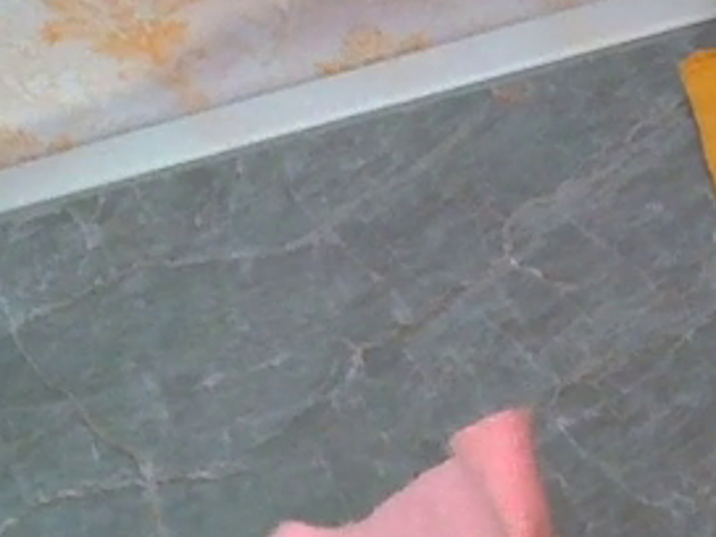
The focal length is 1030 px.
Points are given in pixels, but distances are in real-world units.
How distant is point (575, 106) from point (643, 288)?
69 mm

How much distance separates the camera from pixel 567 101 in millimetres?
319

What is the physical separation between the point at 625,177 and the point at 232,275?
0.127 m

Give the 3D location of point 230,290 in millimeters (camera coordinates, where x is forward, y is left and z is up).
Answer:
(333, 39, -7)

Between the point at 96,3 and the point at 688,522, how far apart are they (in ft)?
0.818

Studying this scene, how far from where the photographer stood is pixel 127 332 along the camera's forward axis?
341mm

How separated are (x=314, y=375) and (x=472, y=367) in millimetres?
48

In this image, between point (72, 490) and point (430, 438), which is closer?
point (430, 438)

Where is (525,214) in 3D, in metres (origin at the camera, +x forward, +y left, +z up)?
(0.306, -0.050, 0.016)

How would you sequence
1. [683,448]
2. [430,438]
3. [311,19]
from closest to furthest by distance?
[683,448]
[430,438]
[311,19]

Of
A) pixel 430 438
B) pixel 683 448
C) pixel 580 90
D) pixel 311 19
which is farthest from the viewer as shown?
pixel 311 19

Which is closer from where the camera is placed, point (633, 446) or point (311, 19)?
point (633, 446)

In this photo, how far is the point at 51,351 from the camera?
1.144ft

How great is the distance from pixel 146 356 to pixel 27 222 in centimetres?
8.0

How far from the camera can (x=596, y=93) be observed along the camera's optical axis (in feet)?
1.038

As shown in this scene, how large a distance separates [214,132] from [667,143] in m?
0.159

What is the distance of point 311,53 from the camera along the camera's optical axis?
37.7 centimetres

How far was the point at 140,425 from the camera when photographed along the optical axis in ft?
1.056

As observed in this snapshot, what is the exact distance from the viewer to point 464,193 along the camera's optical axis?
12.51 inches

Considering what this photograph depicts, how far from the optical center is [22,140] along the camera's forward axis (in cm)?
40.8

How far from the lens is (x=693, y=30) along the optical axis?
315 millimetres

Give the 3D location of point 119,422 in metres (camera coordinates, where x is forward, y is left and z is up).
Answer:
(0.325, 0.070, -0.046)

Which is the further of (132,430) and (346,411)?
(132,430)
